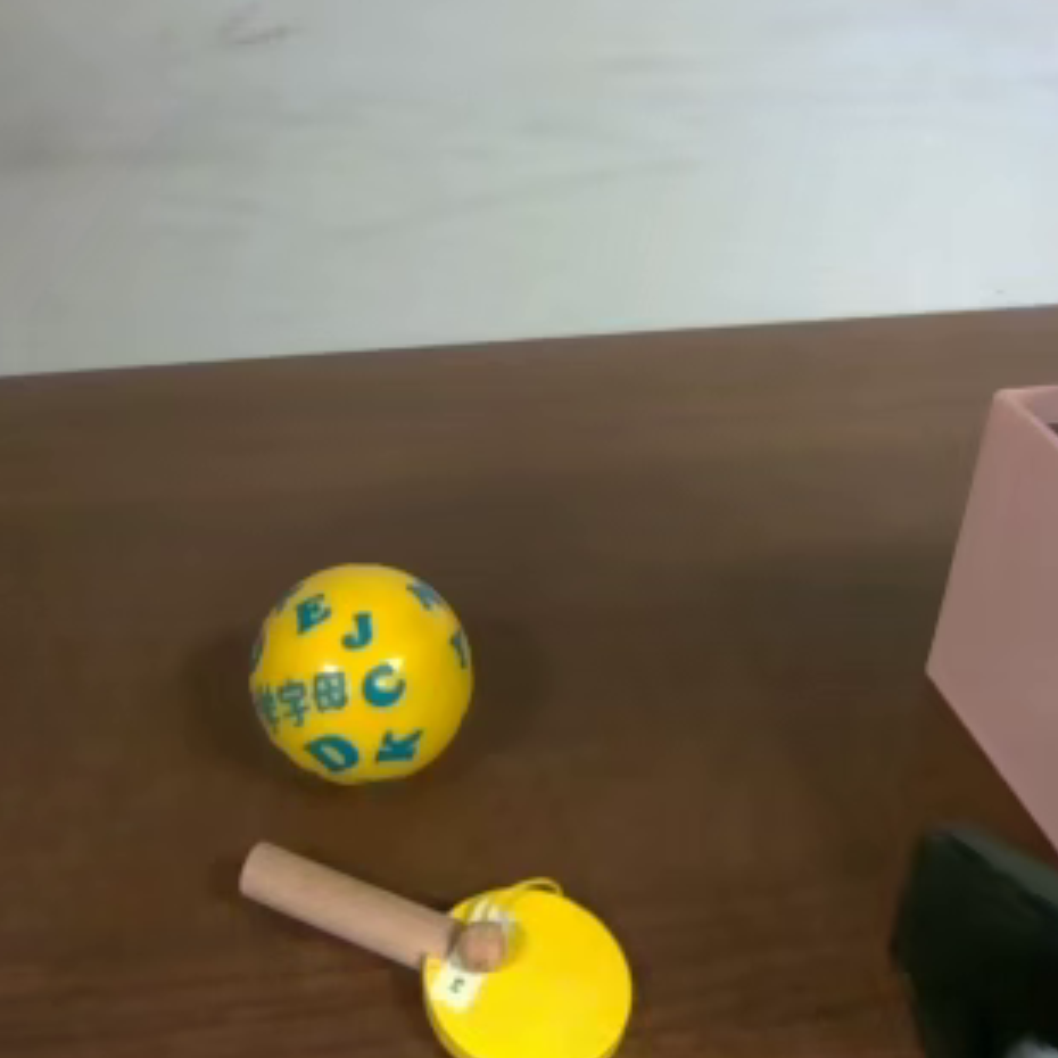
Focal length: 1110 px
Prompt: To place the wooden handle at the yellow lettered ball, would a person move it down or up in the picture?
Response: up

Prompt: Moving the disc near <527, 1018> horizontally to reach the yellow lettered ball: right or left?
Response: left

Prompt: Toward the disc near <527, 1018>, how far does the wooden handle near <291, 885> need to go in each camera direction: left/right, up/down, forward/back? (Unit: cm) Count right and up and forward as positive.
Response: (5.7, -2.0, -3.1)

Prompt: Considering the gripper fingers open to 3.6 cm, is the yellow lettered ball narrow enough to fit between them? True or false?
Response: False

